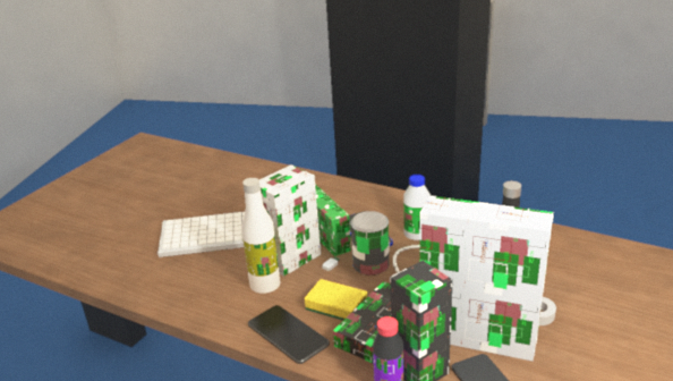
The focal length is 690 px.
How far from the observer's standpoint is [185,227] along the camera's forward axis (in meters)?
1.535

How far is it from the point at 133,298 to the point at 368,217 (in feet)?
1.600

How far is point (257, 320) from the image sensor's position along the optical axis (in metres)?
1.254

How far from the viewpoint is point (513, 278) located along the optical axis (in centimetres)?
106.9

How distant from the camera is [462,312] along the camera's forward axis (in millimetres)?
1137

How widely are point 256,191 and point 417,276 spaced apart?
1.190 ft

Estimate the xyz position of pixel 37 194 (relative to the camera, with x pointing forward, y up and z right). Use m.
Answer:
(1.740, -0.010, -0.749)

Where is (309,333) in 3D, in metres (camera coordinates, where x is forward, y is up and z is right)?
(1.214, -0.254, -0.047)

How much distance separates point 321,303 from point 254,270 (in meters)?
0.151

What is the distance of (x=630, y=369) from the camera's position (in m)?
1.106

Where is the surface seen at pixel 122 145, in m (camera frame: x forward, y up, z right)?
(1.965, 0.126, -0.605)

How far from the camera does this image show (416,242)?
1461 mm

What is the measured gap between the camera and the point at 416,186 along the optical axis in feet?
4.655

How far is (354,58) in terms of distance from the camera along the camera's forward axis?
280.4cm

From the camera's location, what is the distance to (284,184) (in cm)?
132.0
